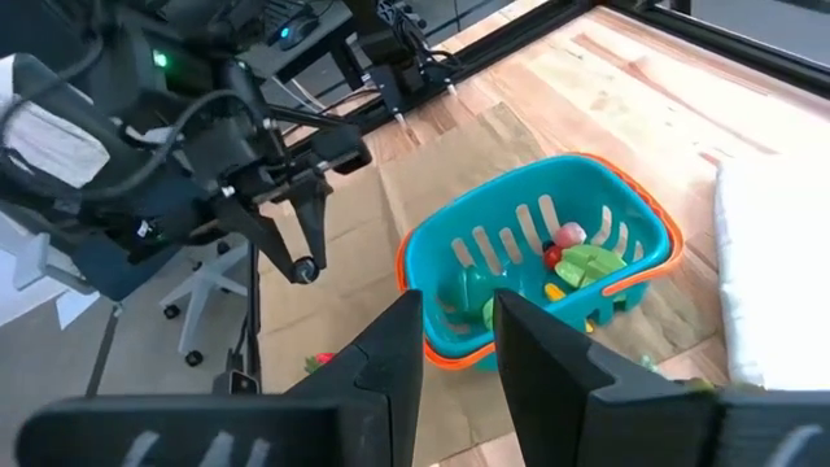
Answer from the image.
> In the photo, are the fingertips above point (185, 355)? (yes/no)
Yes.
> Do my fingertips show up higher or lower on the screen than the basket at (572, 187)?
Lower.
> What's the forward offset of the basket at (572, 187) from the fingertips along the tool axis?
33.7cm.
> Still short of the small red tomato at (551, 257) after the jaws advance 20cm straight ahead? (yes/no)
Yes.
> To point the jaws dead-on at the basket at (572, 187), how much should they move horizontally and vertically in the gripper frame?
14.5cm right; 5.5cm down.
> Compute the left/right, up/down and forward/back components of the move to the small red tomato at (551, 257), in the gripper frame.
12.4cm right; 12.6cm down; 31.5cm forward.
